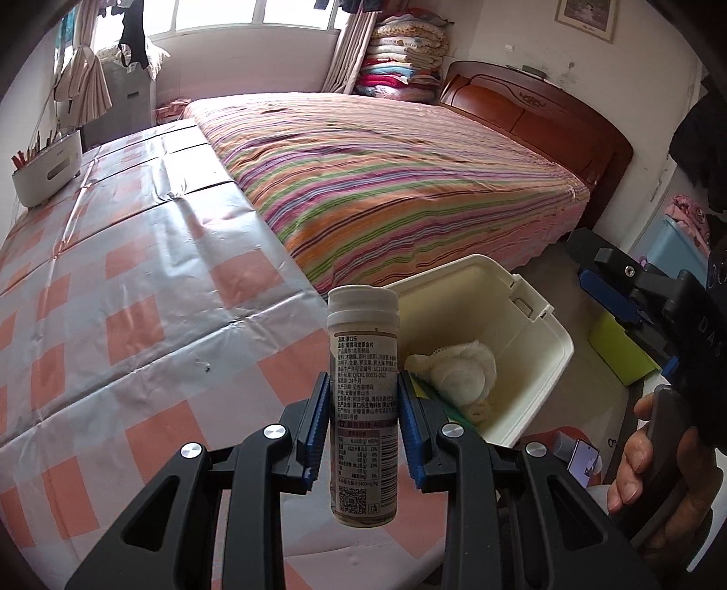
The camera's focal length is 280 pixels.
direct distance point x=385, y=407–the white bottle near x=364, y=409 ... 8 mm
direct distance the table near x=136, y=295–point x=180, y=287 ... 48 mm
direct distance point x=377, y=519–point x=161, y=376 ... 171 mm
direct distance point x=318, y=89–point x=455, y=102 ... 1389 mm
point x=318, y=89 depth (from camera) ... 2186 mm
